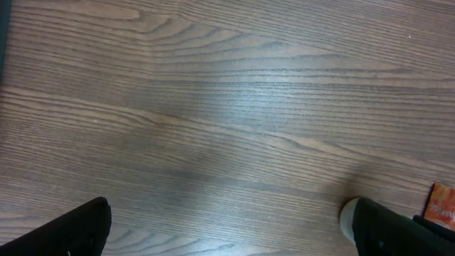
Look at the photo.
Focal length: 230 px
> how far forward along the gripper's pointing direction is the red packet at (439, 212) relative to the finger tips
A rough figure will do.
Roughly 16 cm ahead of the tips.
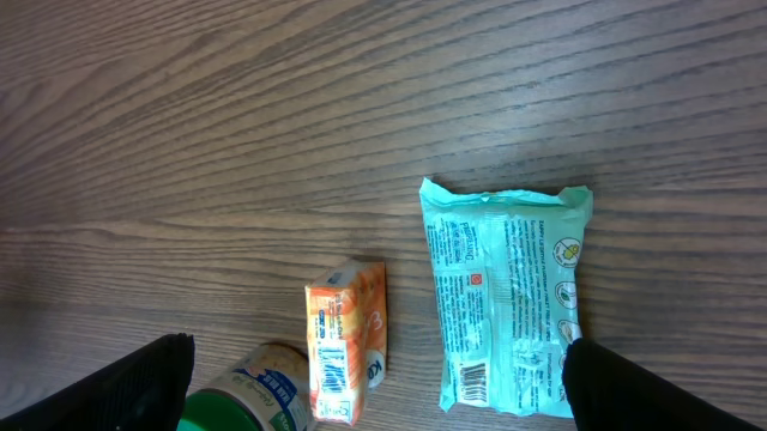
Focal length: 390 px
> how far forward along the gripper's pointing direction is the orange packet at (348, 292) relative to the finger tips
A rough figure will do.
Roughly 8 cm ahead of the tips.
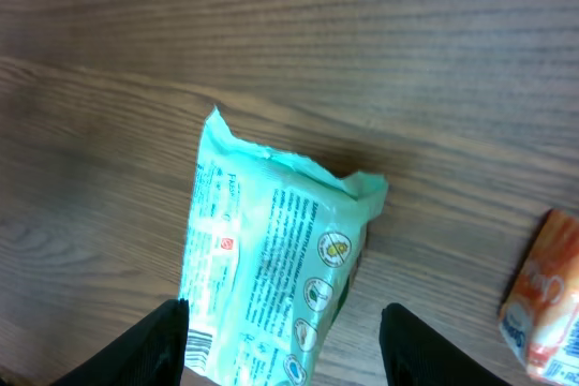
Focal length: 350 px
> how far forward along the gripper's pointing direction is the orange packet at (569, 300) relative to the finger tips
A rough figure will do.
Roughly 5 cm ahead of the tips.
